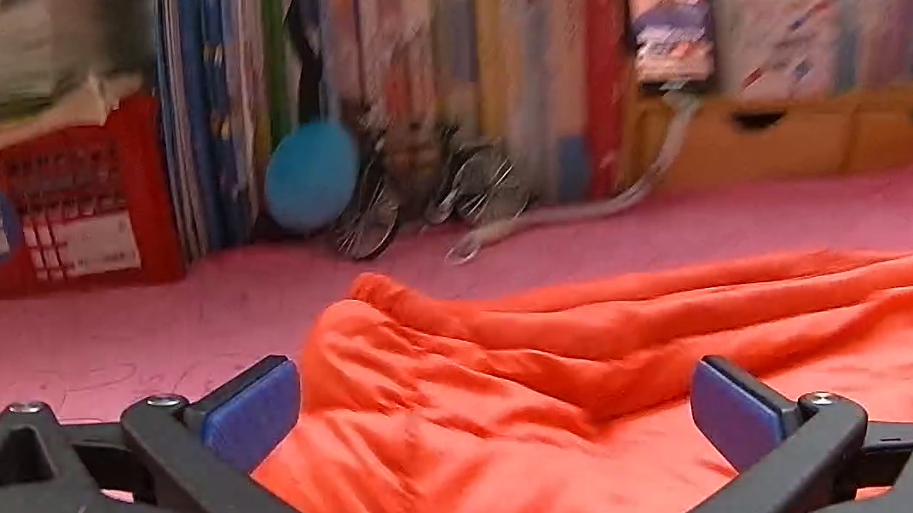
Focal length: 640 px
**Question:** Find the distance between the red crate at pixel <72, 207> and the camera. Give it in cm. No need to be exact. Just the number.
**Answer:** 39

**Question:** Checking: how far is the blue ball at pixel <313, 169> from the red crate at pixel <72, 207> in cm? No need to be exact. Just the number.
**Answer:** 19

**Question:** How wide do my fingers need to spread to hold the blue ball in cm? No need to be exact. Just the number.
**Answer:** 6

